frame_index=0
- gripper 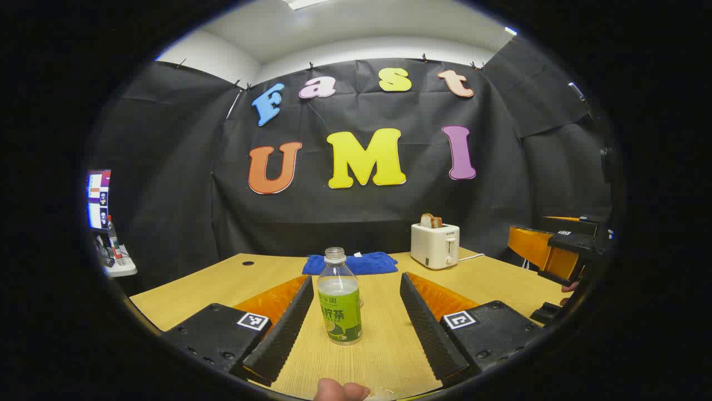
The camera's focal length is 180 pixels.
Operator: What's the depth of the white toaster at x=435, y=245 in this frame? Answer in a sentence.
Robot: The z-distance from the camera to the white toaster at x=435, y=245 is 489 mm.
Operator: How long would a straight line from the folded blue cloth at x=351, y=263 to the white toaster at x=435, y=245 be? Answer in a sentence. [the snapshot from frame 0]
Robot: Measured point to point, the folded blue cloth at x=351, y=263 and the white toaster at x=435, y=245 are 296 mm apart.
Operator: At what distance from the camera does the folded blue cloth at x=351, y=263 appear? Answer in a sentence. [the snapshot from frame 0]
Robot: Looking through the camera, the folded blue cloth at x=351, y=263 is about 595 mm away.
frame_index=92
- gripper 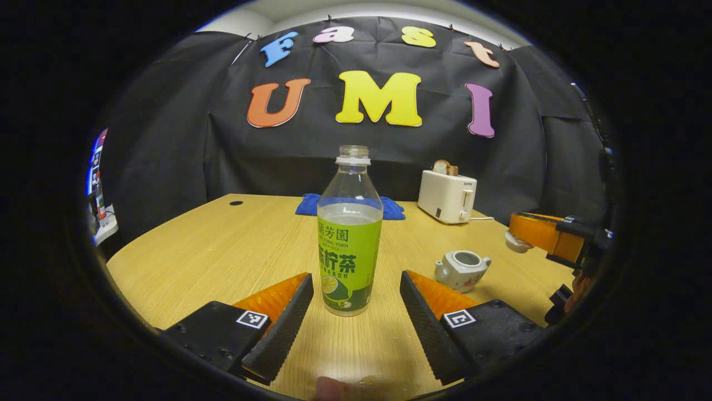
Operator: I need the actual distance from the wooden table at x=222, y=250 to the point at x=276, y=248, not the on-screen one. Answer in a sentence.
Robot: The 3D distance between the wooden table at x=222, y=250 and the point at x=276, y=248 comes to 111 mm.
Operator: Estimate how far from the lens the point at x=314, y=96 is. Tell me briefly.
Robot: The point at x=314, y=96 sits 571 mm from the camera.
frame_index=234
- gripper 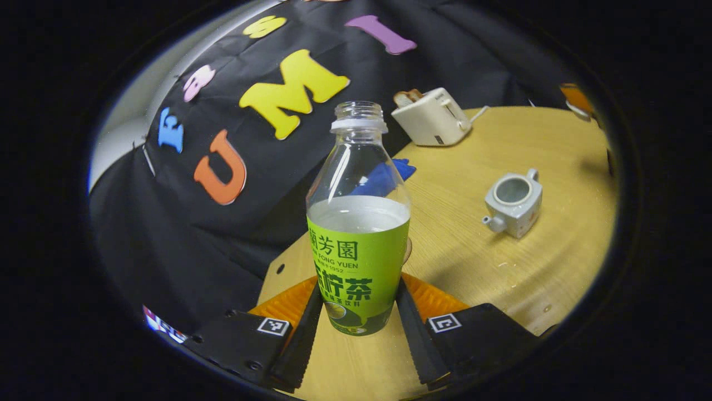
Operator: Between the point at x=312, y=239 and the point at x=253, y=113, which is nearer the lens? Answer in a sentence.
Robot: Of the point at x=253, y=113 and the point at x=312, y=239, the one in front from the camera's view is the point at x=312, y=239.
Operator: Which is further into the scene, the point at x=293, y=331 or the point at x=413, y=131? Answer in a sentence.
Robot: For the point at x=293, y=331 versus the point at x=413, y=131, the deeper object is the point at x=413, y=131.
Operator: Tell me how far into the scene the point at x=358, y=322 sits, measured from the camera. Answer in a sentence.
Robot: Judging by eye, the point at x=358, y=322 is 102 mm from the camera.
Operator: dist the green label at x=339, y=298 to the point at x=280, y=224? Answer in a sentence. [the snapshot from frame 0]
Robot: The distance of the green label at x=339, y=298 from the point at x=280, y=224 is about 623 mm.
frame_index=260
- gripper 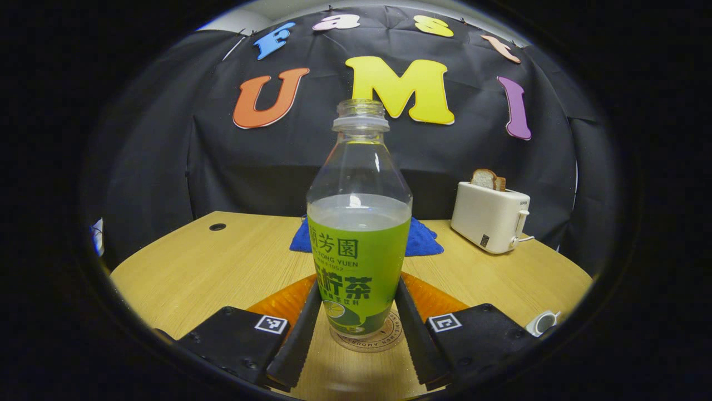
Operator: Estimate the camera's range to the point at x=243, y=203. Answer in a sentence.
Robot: The distance from the camera to the point at x=243, y=203 is 513 mm.
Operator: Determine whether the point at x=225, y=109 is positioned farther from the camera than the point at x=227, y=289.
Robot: Yes
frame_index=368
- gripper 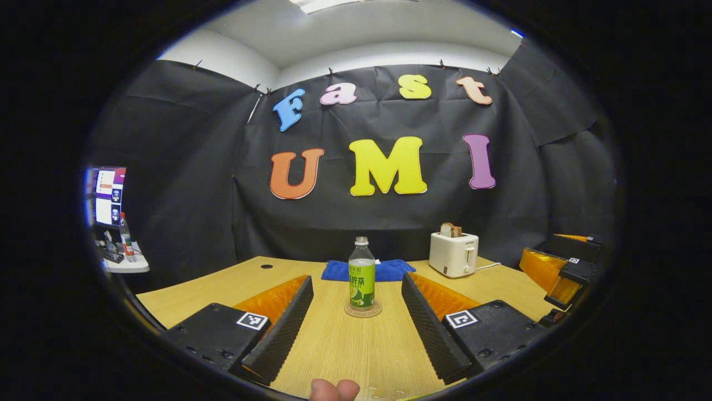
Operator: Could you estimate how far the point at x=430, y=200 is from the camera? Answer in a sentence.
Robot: The point at x=430, y=200 appears at a camera distance of 703 mm.
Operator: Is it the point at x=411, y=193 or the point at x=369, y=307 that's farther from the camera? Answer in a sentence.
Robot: Seen from the camera, of the point at x=411, y=193 and the point at x=369, y=307 the further one is the point at x=411, y=193.
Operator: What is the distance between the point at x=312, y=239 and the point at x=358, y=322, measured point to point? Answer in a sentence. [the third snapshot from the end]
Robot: The actual distance between the point at x=312, y=239 and the point at x=358, y=322 is close to 82 mm.
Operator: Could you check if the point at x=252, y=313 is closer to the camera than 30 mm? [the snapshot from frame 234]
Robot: No
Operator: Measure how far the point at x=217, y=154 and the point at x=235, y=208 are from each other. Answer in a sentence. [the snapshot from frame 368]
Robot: The Euclidean distance from the point at x=217, y=154 to the point at x=235, y=208 measures 351 mm.
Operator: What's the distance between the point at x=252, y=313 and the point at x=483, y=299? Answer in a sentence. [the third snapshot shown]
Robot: Going straight from the point at x=252, y=313 to the point at x=483, y=299 covers 218 mm.
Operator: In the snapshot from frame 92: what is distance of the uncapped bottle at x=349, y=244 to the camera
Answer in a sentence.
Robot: The camera sees the uncapped bottle at x=349, y=244 at a depth of 133 mm.
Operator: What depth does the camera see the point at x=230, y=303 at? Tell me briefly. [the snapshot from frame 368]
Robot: The depth at the point at x=230, y=303 is 285 mm.
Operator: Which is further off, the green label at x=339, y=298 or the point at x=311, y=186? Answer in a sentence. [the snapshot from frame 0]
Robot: Of the green label at x=339, y=298 and the point at x=311, y=186, the one farther from the camera is the point at x=311, y=186.
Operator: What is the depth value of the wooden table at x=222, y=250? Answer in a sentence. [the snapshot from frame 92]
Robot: The camera sees the wooden table at x=222, y=250 at a depth of 248 mm.
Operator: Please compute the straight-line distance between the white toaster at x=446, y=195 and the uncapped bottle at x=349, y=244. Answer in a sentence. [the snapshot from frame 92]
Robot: The estimated distance from the uncapped bottle at x=349, y=244 to the white toaster at x=446, y=195 is 407 mm.
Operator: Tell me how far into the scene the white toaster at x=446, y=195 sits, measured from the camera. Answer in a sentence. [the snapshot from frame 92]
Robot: The white toaster at x=446, y=195 is at a depth of 442 mm.
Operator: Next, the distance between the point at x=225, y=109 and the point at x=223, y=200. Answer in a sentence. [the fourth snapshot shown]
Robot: Measured in 3D, the distance from the point at x=225, y=109 to the point at x=223, y=200 is 396 mm.
